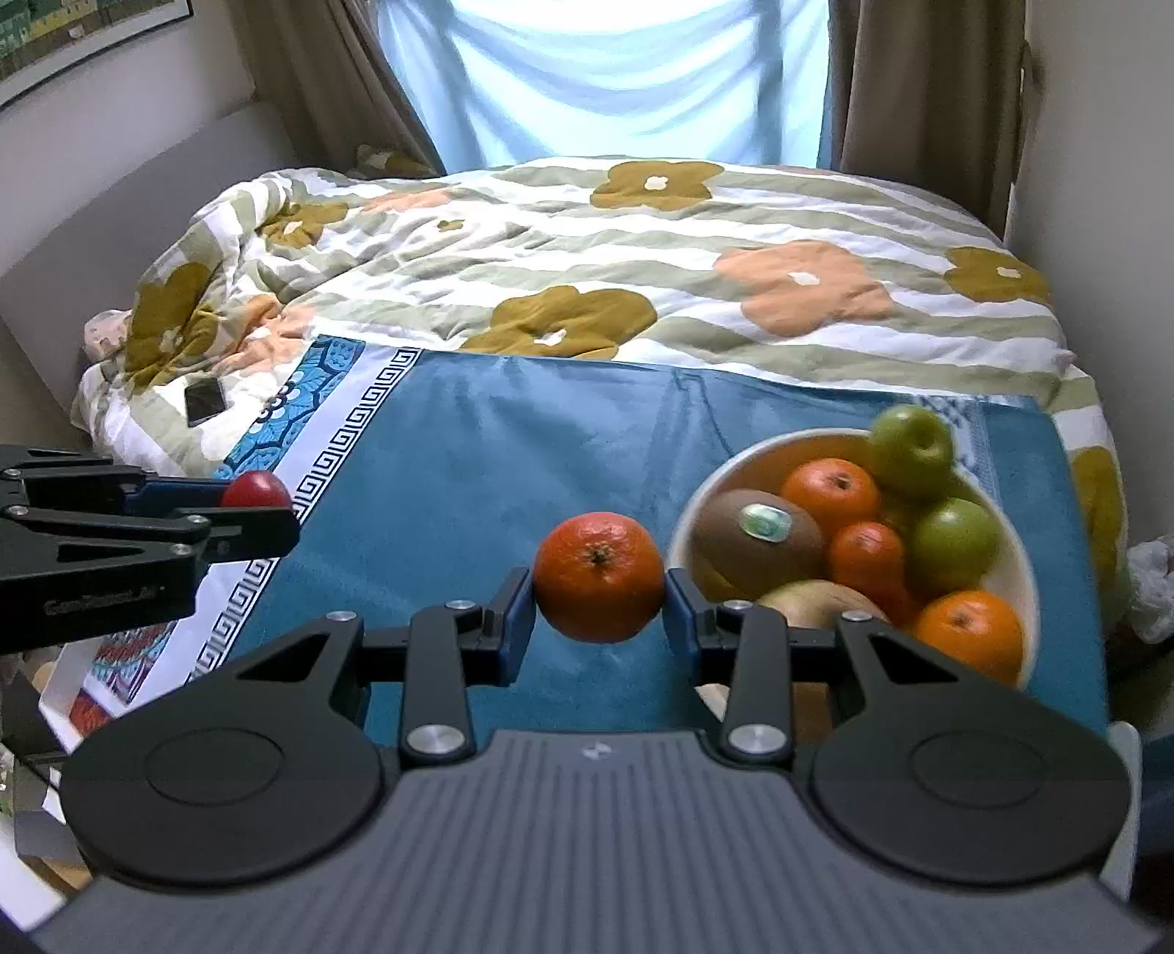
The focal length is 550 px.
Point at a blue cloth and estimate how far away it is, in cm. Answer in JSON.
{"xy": [727, 81], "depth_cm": 121.6}
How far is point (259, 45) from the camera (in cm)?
113.0
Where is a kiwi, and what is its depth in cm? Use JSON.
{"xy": [756, 538], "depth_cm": 23.4}
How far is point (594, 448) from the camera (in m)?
0.361
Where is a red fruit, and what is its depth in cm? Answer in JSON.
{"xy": [254, 488], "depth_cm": 16.6}
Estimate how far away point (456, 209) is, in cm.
109.5
